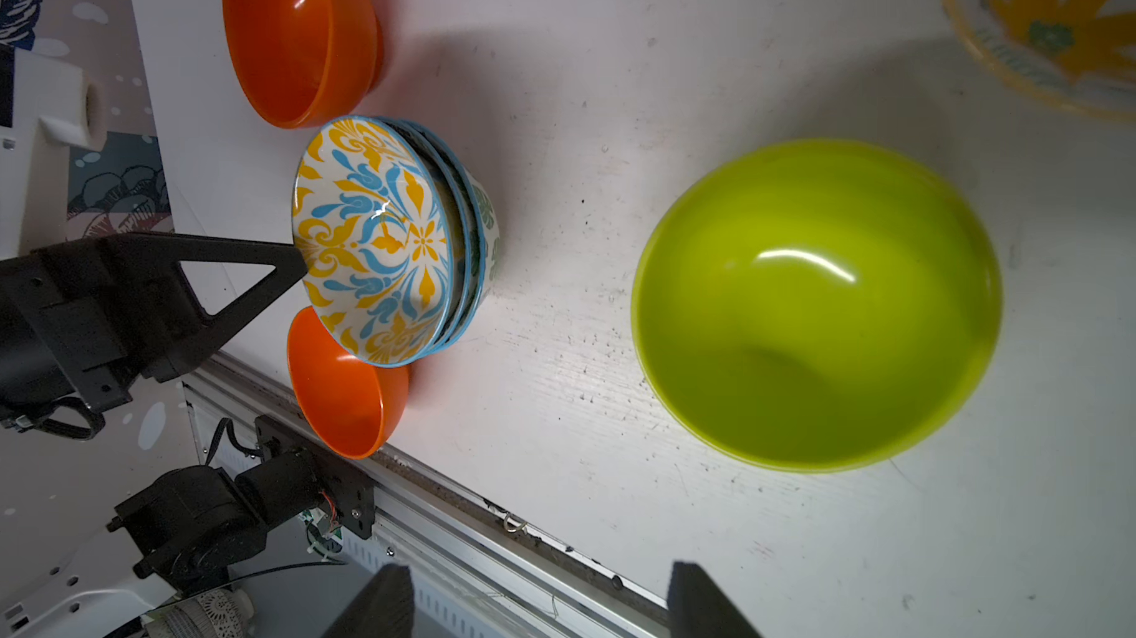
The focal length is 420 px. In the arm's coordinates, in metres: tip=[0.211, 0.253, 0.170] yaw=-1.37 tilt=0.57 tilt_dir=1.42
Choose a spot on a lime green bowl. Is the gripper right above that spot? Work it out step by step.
Lime green bowl: pixel (818, 293)
Spot straight below the gripper: (664, 416)
Error right in the image ≈ 0.049 m
Error up in the image ≈ 0.048 m
Image right, in the arm's axes = (cos(yaw), sin(yaw)) = (cos(-1.37), sin(-1.37)) = (0.199, -0.980)
Image up, in the arm's axes = (-sin(yaw), cos(yaw)) = (0.980, 0.199)
Move = error right * image right + error up * image up = 0.049 * (0.199, -0.980) + 0.048 * (0.980, 0.199) = (0.057, -0.038) m
Goal = tip + move = (0.211, 0.253) + (0.057, -0.038) = (0.268, 0.215) m
Length of the move = sqrt(0.057^2 + (-0.038)^2) = 0.069 m
Lined up (within 0.02 m)? 0.069 >= 0.02, so no
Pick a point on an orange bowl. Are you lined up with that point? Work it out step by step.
Orange bowl: pixel (352, 396)
Spot straight below the gripper: (664, 416)
Error right in the image ≈ -0.257 m
Error up in the image ≈ -0.057 m, ignoring height (the point only appears above the landing spot because of the viewpoint)
Image right, in the arm's axes = (cos(yaw), sin(yaw)) = (cos(-1.37), sin(-1.37)) = (0.199, -0.980)
Image up, in the arm's axes = (-sin(yaw), cos(yaw)) = (0.980, 0.199)
Move = error right * image right + error up * image up = -0.257 * (0.199, -0.980) + (-0.057) * (0.980, 0.199) = (-0.107, 0.241) m
Goal = tip + move = (0.211, 0.253) + (-0.107, 0.241) = (0.104, 0.494) m
Length of the move = sqrt((-0.107)^2 + 0.241^2) = 0.264 m
Lined up (within 0.02 m)? 0.264 >= 0.02, so no
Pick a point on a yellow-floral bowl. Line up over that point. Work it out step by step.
Yellow-floral bowl: pixel (373, 225)
Spot straight below the gripper: (664, 416)
Error right in the image ≈ -0.185 m
Error up in the image ≈ 0.071 m
Image right, in the arm's axes = (cos(yaw), sin(yaw)) = (cos(-1.37), sin(-1.37)) = (0.199, -0.980)
Image up, in the arm's axes = (-sin(yaw), cos(yaw)) = (0.980, 0.199)
Move = error right * image right + error up * image up = -0.185 * (0.199, -0.980) + 0.071 * (0.980, 0.199) = (0.033, 0.195) m
Goal = tip + move = (0.211, 0.253) + (0.033, 0.195) = (0.244, 0.448) m
Length of the move = sqrt(0.033^2 + 0.195^2) = 0.198 m
Lined up already (within 0.02 m)? 0.198 >= 0.02, so no
